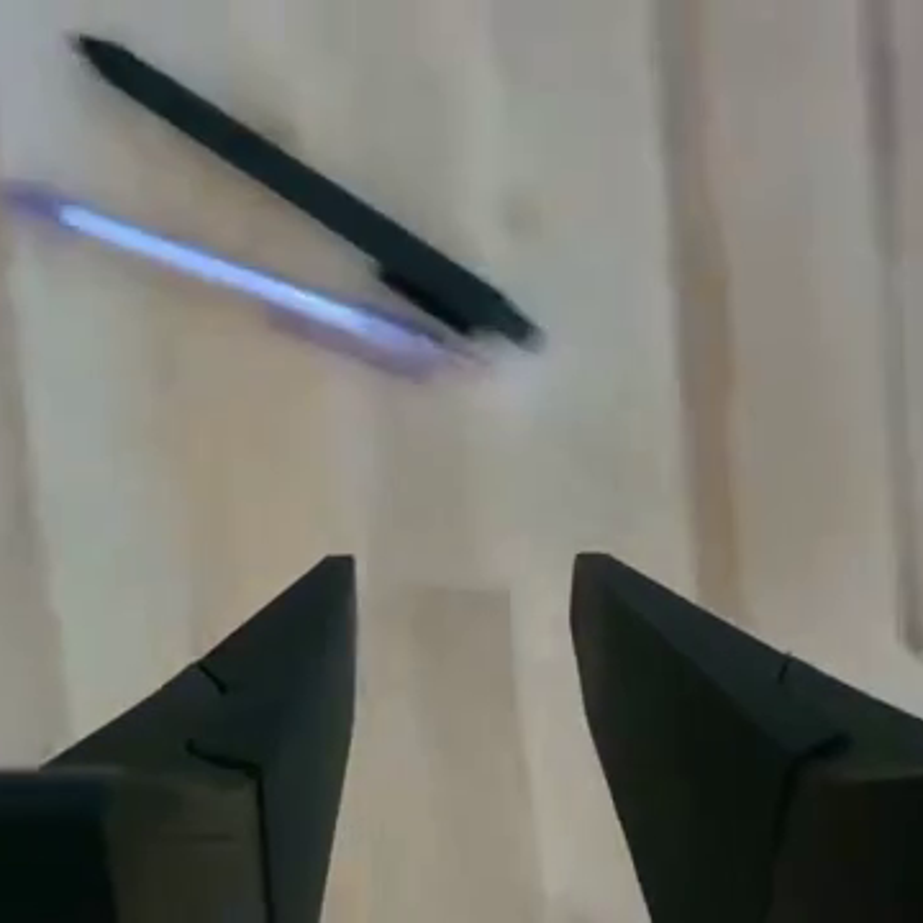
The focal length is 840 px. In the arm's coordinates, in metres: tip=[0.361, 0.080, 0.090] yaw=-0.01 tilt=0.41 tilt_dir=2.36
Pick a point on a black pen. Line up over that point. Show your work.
Black pen: pixel (306, 191)
Where the gripper would land: (571, 505)
Gap right in the picture ≈ -0.066 m
Gap up in the picture ≈ 0.078 m
Picture right, in the arm's axes = (cos(yaw), sin(yaw)) = (cos(-0.01), sin(-0.01)) = (1.000, -0.010)
Picture up, in the arm's axes = (-sin(yaw), cos(yaw)) = (0.010, 1.000)
Move = gap right × picture right + gap up × picture up = -0.066 × (1.000, -0.010) + 0.078 × (0.010, 1.000) = (-0.065, 0.079) m
Goal = tip + move = (0.361, 0.080) + (-0.065, 0.079) = (0.296, 0.159) m
Distance to move = √((-0.065)² + 0.079²) = 0.102 m
Lined up already (within 0.02 m)? 0.102 ≥ 0.02, so no
